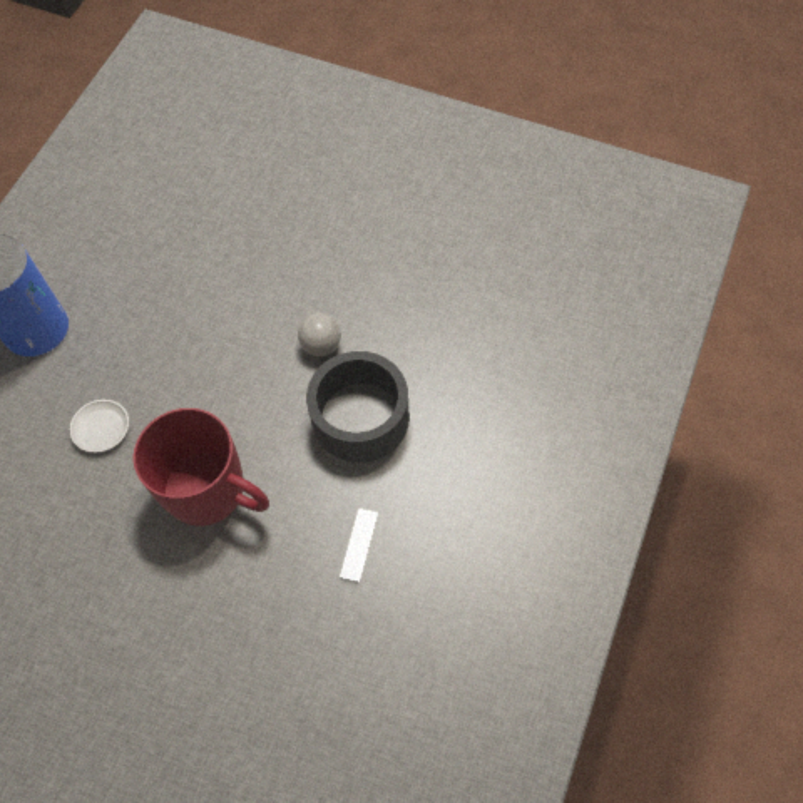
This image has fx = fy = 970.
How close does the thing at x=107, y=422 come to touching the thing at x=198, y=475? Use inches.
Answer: 2 inches.
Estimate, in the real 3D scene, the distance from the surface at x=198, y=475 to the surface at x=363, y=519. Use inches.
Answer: 6 inches.
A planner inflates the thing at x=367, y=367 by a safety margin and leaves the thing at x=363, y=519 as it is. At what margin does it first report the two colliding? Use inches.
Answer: 2 inches.
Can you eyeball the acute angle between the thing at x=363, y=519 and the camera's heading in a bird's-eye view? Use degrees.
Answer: 17°.
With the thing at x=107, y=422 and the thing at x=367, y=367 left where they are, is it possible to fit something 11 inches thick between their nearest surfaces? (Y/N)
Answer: N.
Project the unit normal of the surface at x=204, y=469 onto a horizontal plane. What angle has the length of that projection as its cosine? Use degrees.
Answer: 90°.
